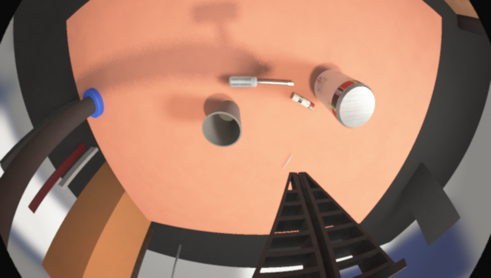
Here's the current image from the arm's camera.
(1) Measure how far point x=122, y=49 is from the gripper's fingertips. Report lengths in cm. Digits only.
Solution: 41.2
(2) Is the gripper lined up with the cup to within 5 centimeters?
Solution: no
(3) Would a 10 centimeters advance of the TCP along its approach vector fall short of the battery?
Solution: yes
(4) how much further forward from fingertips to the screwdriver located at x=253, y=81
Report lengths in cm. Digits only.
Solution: 21.3
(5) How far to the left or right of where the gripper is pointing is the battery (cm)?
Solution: 7.1 to the right
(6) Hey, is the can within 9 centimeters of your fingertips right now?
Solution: no
